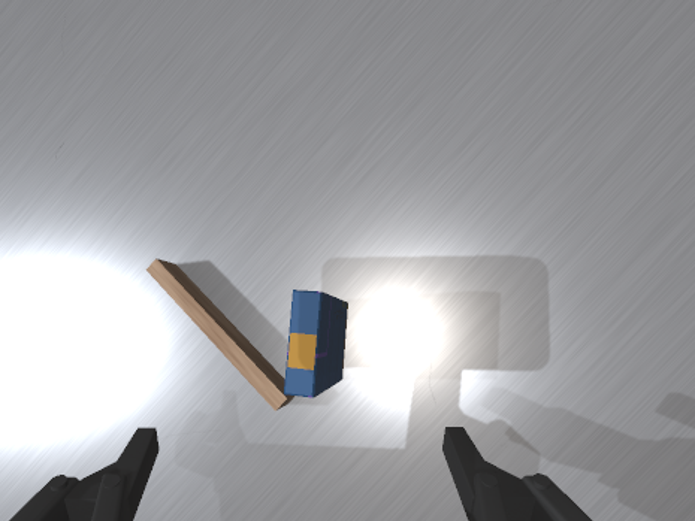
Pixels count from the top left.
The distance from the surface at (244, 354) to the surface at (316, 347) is 7 cm.
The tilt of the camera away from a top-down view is 12°.
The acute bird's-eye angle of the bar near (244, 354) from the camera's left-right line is 44°.
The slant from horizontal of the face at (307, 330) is 0°.
